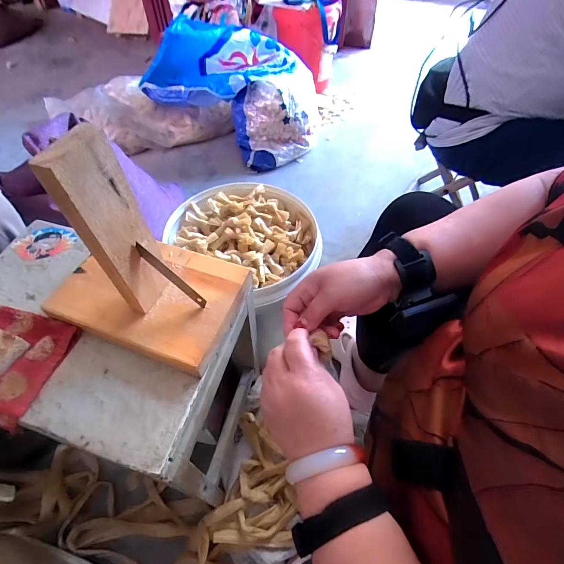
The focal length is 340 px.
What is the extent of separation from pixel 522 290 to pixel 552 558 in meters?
0.146

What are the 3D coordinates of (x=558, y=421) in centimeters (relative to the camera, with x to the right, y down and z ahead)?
(14.7, 7.4, 18.0)

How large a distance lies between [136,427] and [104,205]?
215mm

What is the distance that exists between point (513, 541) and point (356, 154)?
4.756ft

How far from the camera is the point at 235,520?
0.607m

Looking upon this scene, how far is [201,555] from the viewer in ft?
1.921

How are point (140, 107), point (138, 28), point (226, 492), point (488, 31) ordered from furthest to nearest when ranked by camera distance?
point (138, 28) > point (140, 107) > point (488, 31) > point (226, 492)

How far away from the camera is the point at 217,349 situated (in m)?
0.382

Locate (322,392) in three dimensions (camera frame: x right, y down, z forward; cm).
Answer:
(3.5, 9.5, 28.9)

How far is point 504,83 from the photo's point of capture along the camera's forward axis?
2.299 feet

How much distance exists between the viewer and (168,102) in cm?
135.9

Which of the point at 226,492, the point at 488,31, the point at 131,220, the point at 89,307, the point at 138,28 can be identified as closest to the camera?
the point at 131,220

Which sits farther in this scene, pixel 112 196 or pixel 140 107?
pixel 140 107

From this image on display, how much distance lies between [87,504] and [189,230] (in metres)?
0.586

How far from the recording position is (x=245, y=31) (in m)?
1.186

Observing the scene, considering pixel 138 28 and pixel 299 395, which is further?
pixel 138 28

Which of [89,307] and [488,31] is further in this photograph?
[488,31]

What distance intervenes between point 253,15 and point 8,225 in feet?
5.481

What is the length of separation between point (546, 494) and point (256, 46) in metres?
1.488

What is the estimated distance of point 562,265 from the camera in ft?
0.712

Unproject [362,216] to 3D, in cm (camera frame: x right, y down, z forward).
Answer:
(28.0, -22.7, 117.3)

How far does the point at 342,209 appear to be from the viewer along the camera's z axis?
1.177 meters

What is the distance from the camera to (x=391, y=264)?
1.119ft
